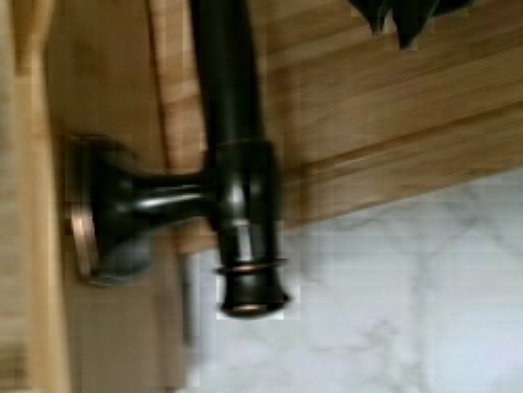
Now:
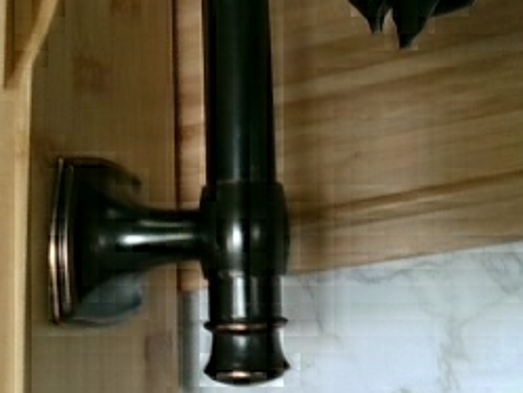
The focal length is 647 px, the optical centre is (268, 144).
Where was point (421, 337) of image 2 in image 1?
[396, 272]
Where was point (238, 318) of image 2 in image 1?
[244, 260]
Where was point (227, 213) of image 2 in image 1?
[227, 170]
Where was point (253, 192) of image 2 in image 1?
[248, 150]
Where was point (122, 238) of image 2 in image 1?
[137, 202]
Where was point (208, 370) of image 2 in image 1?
[226, 305]
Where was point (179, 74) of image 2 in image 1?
[156, 56]
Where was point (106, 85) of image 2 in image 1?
[98, 68]
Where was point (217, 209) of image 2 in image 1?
[218, 168]
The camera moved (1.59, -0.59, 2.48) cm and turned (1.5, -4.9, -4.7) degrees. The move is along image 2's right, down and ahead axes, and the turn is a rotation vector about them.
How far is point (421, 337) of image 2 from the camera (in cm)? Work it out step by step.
Match in image 1: (396, 272)
Lens distortion: small
With the camera's turn undone = (396, 272) rotated by (-1.5, 4.9, 4.7) degrees = (443, 305)
Shift in y = 305 - 337 = -32 px
Pixels from centre = 305 - 144 = 161 px
Depth = (focal length · move down - pixels from centre · move ahead) / shift = (647 · (-0.59) - 161 · 2.48) / (-32) = (-381.73 - 399.28) / (-32) = -781.01 / (-32) = 24.4 cm
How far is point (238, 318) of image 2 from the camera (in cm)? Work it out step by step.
Match in image 1: (244, 260)
Lens distortion: small
With the camera's turn undone = (244, 260) rotated by (-1.5, 4.9, 4.7) degrees = (289, 277)
Shift in x = 289 - 238 = 51 px
Pixels from centre = 289 - 268 = 21 px
Depth = (focal length · move right - pixels from centre · move ahead) / shift = (647 · 1.59 - 21 · 2.48) / 51 = (1028.73 - 52.08) / 51 = 976.65 / 51 = 19.1 cm
